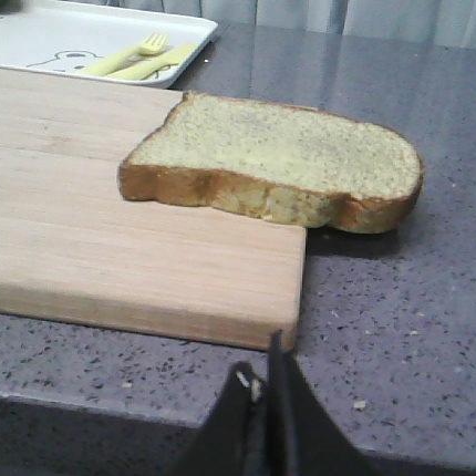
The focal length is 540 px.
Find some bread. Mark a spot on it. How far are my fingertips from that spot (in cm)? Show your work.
Where the fingertips would meet: pixel (268, 402), depth ≈ 11.7 cm
Bread: pixel (278, 163), depth ≈ 27.3 cm
Ahead = object depth − fingertip depth = 27.3 − 11.7 = 15.6 cm
Right of the fingertips ≈ 0.9 cm
Down from the fingertips ≈ -7.7 cm
Straight-line distance = √(ahead² + right² + down²) = √(15.6² + 0.9² + (-7.7)²) = 17.4 cm
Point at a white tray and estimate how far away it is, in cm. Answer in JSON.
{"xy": [48, 35], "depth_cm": 55.8}
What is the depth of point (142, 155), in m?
0.26
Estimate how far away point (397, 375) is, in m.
0.20
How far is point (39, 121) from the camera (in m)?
0.33
